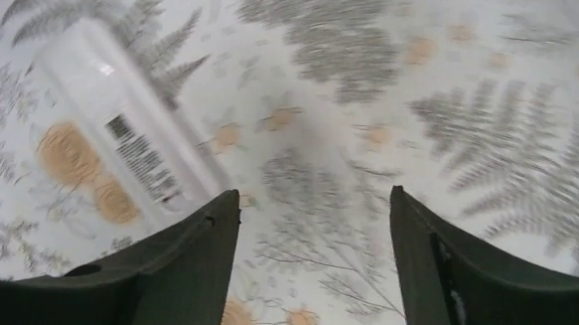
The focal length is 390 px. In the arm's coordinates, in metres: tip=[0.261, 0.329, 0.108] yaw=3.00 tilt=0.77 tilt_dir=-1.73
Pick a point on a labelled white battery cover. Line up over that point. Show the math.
Labelled white battery cover: at (146, 144)
Where the gripper would land: (313, 163)
Error right in the picture ≈ -0.095 m
Error up in the picture ≈ 0.015 m
Picture right, in the arm's axes = (cos(yaw), sin(yaw)) = (cos(3.00), sin(3.00)) = (-0.990, 0.141)
Picture up, in the arm's axes = (-sin(yaw), cos(yaw)) = (-0.141, -0.990)
Move = error right * picture right + error up * picture up = -0.095 * (-0.990, 0.141) + 0.015 * (-0.141, -0.990) = (0.092, -0.028) m
Goal = tip + move = (0.261, 0.329) + (0.092, -0.028) = (0.353, 0.301) m
Length of the move = sqrt(0.092^2 + (-0.028)^2) = 0.096 m
Lined up to begin with (within 0.02 m)? 0.096 >= 0.02, so no
